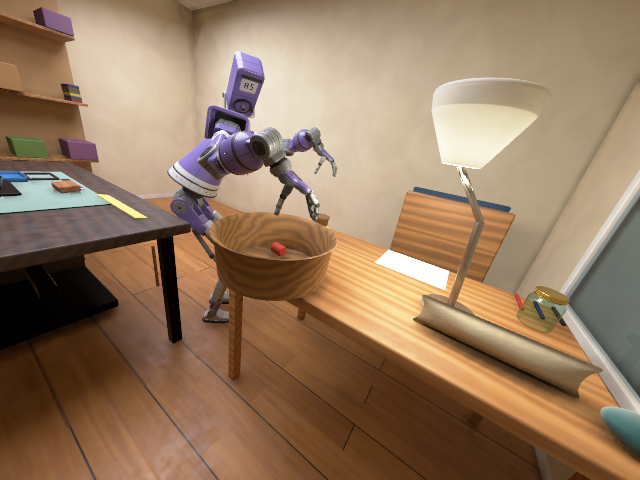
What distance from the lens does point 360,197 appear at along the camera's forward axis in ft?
8.50

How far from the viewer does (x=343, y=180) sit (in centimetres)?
265.2

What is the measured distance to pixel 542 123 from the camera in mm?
1689

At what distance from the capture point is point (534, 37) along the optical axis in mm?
1610

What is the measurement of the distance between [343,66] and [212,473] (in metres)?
3.13

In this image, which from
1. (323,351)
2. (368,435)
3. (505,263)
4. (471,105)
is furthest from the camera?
(505,263)

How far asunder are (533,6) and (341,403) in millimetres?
2848

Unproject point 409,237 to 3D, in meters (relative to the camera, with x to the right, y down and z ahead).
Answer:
(0.499, -0.014, 1.262)

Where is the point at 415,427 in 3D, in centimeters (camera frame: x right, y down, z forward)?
(46.2, 90.6, 109.5)

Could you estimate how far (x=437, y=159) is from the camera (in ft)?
6.89

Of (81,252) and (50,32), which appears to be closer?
(81,252)

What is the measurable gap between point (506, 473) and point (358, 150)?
8.256ft

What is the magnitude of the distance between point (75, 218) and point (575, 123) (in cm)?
298.8

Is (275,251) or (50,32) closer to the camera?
(275,251)

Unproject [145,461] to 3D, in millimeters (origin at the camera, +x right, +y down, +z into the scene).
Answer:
(-647, 821, 839)

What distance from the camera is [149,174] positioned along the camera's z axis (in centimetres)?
350.7

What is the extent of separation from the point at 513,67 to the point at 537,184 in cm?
90.0

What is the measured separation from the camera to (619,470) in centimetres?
40.5

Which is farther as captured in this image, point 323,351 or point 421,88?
point 421,88

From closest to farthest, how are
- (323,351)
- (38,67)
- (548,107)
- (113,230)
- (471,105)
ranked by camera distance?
(471,105), (113,230), (323,351), (548,107), (38,67)

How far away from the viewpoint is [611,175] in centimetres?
132.1

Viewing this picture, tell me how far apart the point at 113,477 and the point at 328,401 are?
2.759 ft

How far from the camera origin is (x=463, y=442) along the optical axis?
1.07 m
